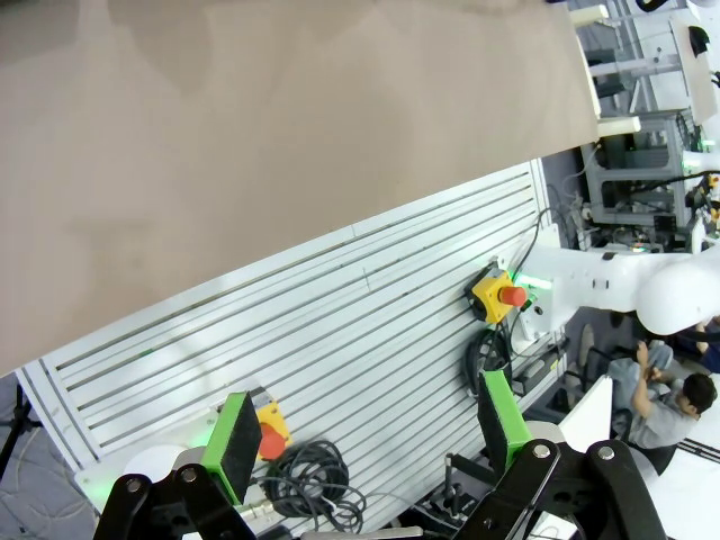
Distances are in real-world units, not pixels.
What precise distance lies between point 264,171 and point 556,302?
0.637 metres

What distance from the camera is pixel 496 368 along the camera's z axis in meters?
0.808

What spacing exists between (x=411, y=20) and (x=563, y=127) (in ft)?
1.267

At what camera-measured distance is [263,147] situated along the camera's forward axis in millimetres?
393

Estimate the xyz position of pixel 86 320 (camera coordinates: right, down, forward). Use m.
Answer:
(-0.257, 0.039, 0.317)

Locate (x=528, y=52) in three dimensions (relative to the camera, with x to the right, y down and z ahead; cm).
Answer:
(29.4, -40.1, 61.0)

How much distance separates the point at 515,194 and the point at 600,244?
2163mm

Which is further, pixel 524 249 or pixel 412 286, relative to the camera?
pixel 524 249

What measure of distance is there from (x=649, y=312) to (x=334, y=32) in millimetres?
650

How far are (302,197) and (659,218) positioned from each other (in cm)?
249.7

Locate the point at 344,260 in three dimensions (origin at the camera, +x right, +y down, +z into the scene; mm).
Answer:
(-28, -26, 620)

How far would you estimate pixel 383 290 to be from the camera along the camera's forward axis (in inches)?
26.16

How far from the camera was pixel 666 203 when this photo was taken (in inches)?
80.81

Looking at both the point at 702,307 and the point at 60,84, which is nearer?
the point at 60,84

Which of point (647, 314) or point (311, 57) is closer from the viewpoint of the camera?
point (311, 57)

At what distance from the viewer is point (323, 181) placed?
434 millimetres

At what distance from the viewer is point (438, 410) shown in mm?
772

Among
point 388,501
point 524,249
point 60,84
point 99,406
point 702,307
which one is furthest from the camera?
point 524,249

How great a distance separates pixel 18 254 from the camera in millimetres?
274

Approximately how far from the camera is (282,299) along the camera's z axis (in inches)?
22.58

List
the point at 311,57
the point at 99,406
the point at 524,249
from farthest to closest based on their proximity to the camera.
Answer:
the point at 524,249, the point at 99,406, the point at 311,57

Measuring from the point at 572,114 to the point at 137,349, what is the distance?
0.858 m

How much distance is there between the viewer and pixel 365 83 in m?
0.447
